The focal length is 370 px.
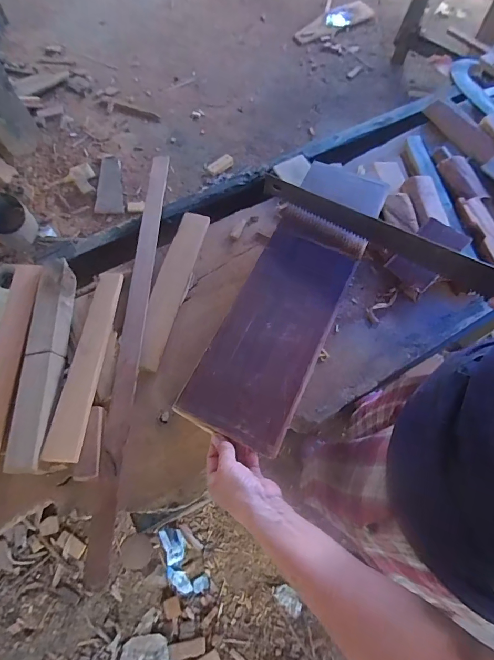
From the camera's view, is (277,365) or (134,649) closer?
(277,365)

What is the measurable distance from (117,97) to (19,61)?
2.074ft

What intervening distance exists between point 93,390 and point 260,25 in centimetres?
256.8

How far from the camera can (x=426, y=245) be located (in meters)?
0.527

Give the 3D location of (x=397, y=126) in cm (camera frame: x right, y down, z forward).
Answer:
(34.7, -47.1, 85.7)

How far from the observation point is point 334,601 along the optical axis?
31.6 centimetres

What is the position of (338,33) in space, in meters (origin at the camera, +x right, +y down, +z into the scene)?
(0.543, -1.765, 2.207)

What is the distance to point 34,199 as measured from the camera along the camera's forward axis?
163.9 centimetres

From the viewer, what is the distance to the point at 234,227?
0.715 metres

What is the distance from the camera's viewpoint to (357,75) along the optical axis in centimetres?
203.9

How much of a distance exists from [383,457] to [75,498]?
16.92 inches

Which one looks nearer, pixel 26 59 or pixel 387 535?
pixel 387 535

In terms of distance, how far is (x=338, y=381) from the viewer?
60.3 cm

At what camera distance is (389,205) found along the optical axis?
0.709m

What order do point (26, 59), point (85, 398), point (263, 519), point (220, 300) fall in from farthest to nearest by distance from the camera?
point (26, 59) → point (220, 300) → point (85, 398) → point (263, 519)

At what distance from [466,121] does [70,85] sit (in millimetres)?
2074

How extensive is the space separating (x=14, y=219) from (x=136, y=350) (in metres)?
1.257

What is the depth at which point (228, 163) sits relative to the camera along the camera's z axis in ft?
5.610

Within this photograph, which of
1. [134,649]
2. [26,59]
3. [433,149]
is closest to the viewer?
[433,149]

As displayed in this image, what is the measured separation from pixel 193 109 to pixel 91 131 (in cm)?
51.8

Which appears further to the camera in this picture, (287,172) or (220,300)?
(287,172)

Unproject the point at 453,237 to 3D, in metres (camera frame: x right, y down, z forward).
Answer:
(0.361, -0.161, 0.647)

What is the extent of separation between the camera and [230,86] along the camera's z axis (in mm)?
1940
